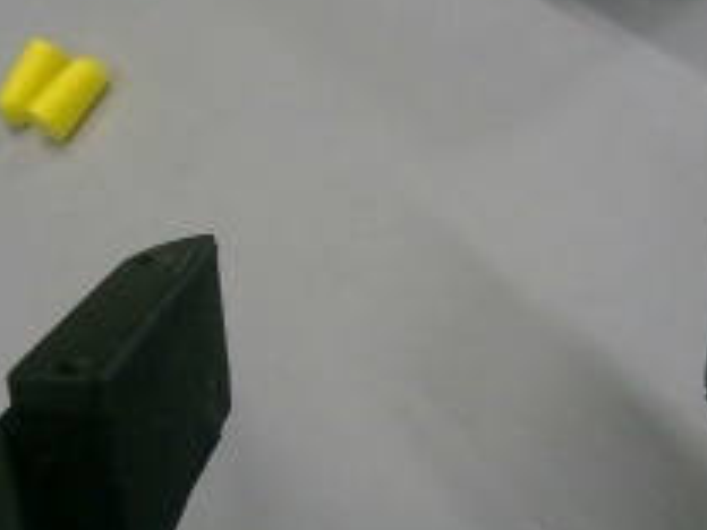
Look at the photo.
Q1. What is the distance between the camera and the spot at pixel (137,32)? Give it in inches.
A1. 9.0 in

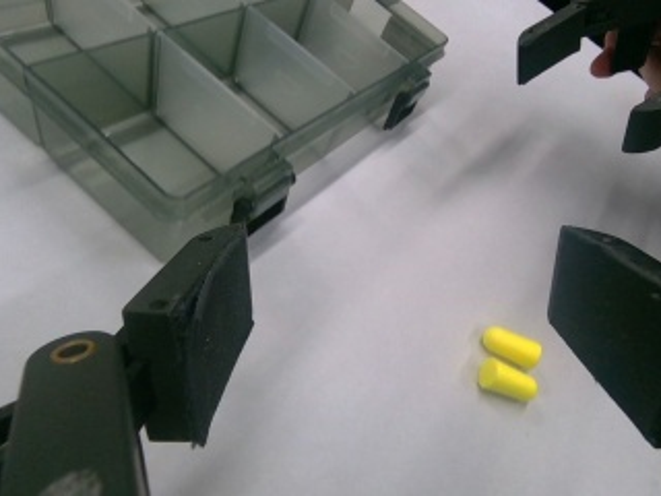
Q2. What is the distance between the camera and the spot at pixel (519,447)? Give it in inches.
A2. 6.9 in

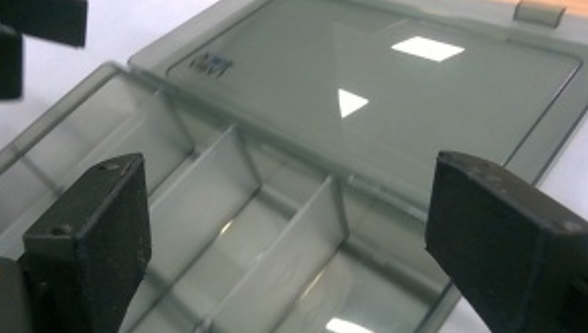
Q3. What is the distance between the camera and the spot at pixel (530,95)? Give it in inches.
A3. 8.0 in

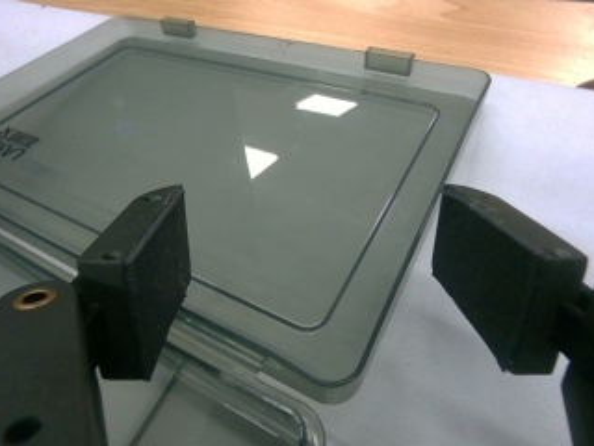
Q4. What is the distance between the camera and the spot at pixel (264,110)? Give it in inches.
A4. 7.1 in

